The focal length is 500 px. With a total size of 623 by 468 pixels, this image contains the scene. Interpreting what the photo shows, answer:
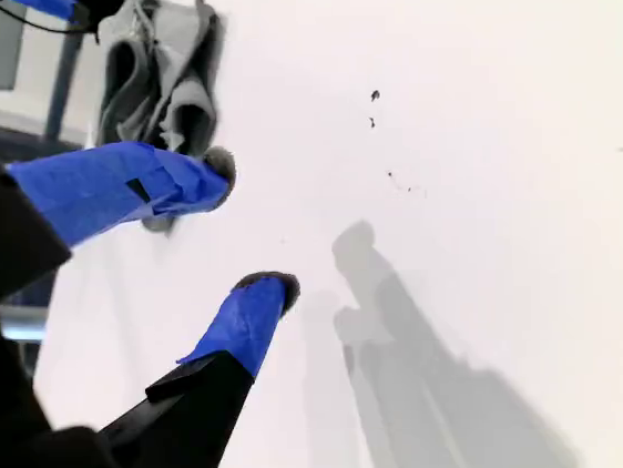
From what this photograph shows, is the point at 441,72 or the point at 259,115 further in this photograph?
the point at 259,115

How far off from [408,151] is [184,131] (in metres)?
0.180

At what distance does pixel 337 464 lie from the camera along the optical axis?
0.469 ft

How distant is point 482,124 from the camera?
0.116 m

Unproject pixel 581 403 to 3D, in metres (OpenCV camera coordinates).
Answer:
(0.048, 0.030, 0.089)

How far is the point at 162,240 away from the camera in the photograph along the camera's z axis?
12.56 inches

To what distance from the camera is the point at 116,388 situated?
363 mm

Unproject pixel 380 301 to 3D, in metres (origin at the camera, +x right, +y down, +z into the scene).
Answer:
(0.019, 0.018, 0.137)

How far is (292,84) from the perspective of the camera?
19.8cm

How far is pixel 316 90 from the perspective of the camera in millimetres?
181

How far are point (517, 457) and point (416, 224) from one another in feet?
0.188

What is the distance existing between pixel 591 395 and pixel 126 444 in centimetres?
7.8

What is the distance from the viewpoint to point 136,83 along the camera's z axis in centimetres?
28.4

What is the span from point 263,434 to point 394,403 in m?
0.070

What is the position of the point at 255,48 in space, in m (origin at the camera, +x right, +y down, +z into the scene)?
(-0.026, -0.086, 0.233)

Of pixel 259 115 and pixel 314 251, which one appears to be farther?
pixel 259 115

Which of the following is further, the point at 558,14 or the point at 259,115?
the point at 259,115

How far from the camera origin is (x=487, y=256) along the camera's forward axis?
11.0 cm

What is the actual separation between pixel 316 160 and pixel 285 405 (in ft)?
0.278

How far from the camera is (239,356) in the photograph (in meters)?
0.104

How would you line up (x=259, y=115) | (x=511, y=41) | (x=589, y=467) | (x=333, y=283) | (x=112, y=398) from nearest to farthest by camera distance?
1. (x=589, y=467)
2. (x=511, y=41)
3. (x=333, y=283)
4. (x=259, y=115)
5. (x=112, y=398)

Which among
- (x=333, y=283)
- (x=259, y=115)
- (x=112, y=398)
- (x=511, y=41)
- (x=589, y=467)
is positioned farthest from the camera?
(x=112, y=398)

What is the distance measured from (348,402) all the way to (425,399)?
3.0 cm
